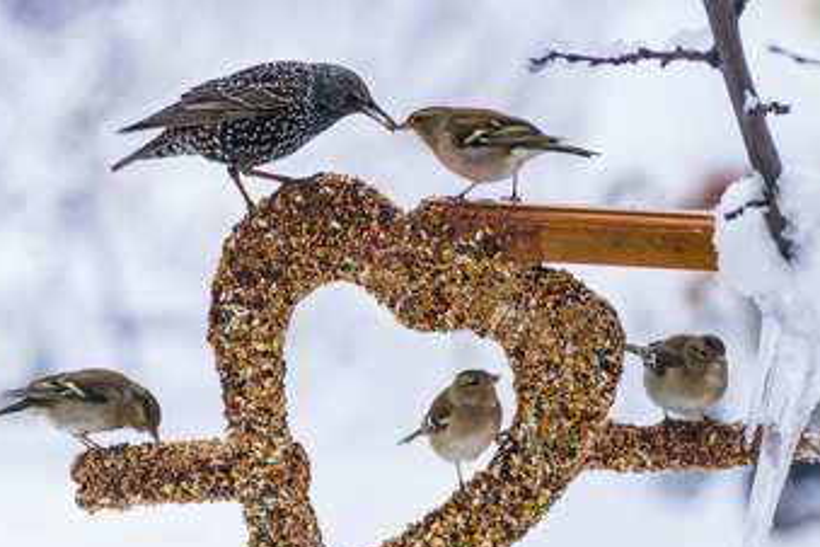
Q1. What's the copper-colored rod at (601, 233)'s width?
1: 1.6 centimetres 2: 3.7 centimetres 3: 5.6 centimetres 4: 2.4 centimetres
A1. 2

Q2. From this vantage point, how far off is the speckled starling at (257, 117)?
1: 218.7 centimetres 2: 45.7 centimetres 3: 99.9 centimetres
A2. 3

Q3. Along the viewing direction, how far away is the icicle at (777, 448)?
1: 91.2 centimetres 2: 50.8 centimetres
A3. 1

